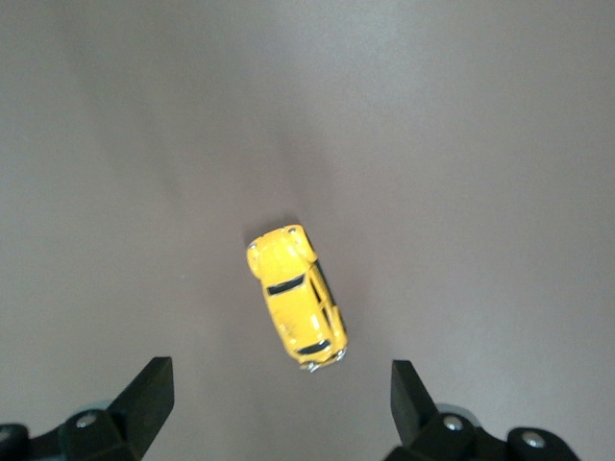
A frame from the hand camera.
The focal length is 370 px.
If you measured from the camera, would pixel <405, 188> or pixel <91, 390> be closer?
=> Pixel <405, 188>
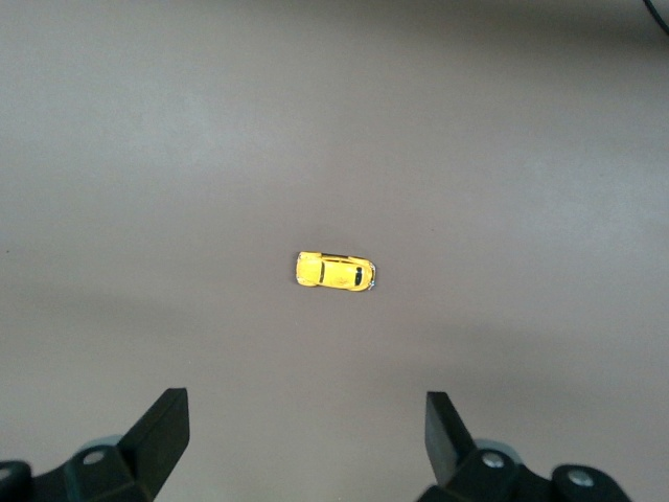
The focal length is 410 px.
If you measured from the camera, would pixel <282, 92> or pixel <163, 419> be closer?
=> Pixel <163, 419>
